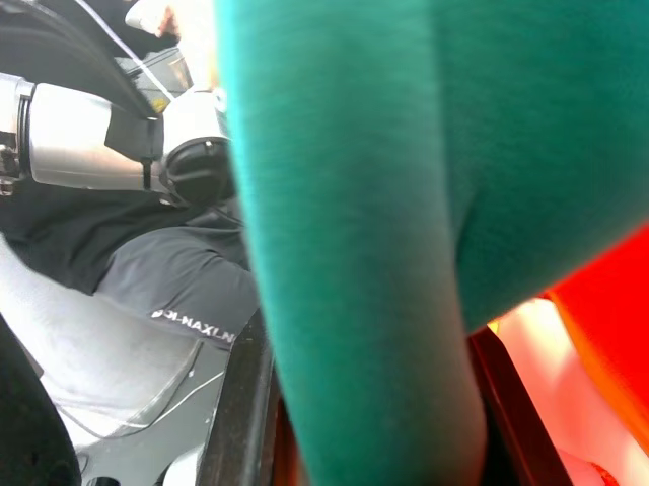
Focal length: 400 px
Query: What depth would a depth sensor at the camera report for the spot at pixel (162,142)?
Result: around 28.4 centimetres
Query: Tell me which of the spot at pixel (411,200) and the spot at pixel (64,177) sits nearer to the lens.
Result: the spot at pixel (411,200)
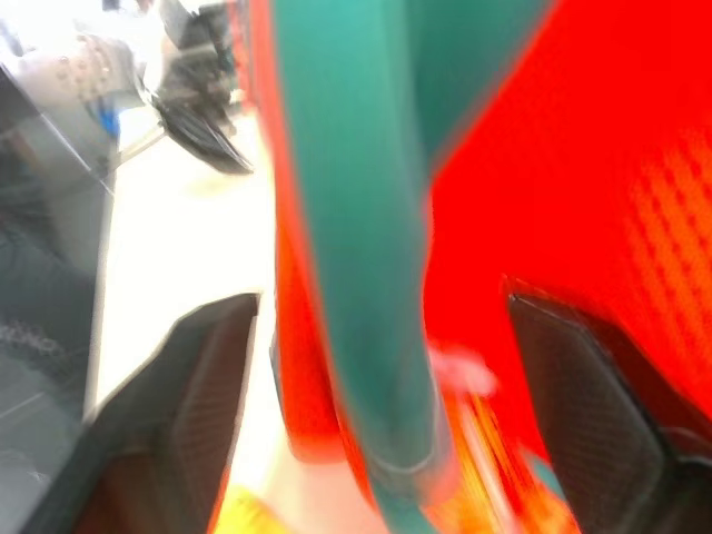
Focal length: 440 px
Query: What depth would a depth sensor at the camera report for the spot at pixel (579,313)?
Result: around 7.4 centimetres
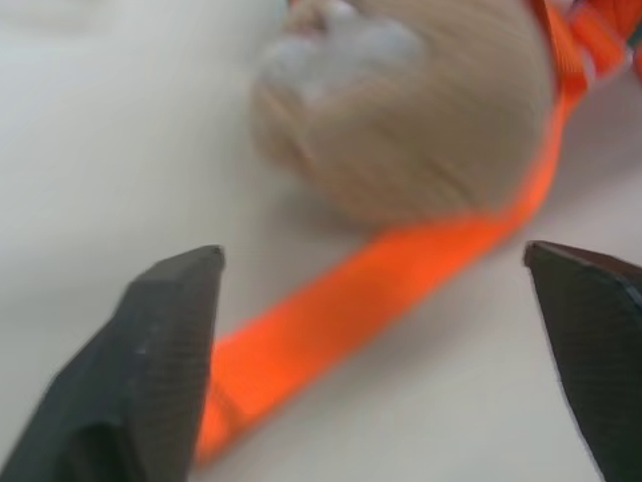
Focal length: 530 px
Query: What depth would a depth sensor at the camera report for the spot at pixel (363,10)?
Result: around 13.3 centimetres
